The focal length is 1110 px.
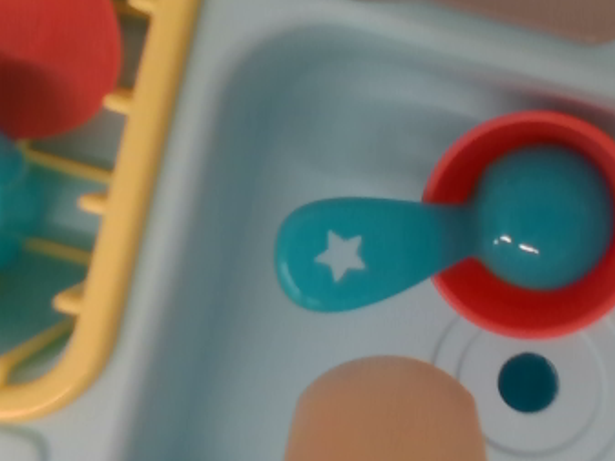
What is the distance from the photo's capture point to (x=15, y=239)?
0.318m

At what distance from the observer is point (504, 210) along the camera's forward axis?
296 millimetres

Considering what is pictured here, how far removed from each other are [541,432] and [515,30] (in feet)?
0.428

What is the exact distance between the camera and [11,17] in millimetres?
306

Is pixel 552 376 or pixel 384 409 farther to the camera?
pixel 552 376

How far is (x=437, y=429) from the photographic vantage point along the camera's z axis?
0.165m

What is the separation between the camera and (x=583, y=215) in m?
0.294

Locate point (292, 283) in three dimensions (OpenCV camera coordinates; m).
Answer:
(-0.003, 0.013, 0.270)

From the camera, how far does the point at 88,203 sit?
272 mm

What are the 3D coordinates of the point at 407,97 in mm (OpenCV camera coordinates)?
(29, -39, 322)

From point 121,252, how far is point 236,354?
0.245ft

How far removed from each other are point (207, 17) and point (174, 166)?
3.7 cm

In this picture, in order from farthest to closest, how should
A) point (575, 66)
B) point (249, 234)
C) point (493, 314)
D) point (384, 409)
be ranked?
point (249, 234)
point (493, 314)
point (575, 66)
point (384, 409)

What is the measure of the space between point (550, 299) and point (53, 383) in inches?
5.08

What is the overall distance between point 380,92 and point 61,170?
3.82 inches

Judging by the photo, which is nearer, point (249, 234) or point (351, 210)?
point (351, 210)

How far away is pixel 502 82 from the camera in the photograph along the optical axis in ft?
0.934

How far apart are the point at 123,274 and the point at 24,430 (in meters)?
0.048

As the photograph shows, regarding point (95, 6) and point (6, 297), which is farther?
point (6, 297)

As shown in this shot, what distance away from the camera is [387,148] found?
1.067 ft

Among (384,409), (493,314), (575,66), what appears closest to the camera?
(384,409)

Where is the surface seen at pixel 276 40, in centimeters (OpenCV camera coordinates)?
(-0.8, -4.7, 27.3)

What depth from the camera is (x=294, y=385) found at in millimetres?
336
